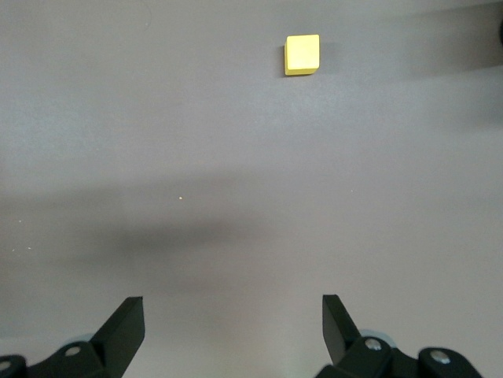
In the wrist camera view, aligning the jaws with the yellow block takes a move of 0.09 metres right and 0.24 metres up.
Depth-wise, along the approach, the yellow block lies in front of the fingers by 0.33 metres.
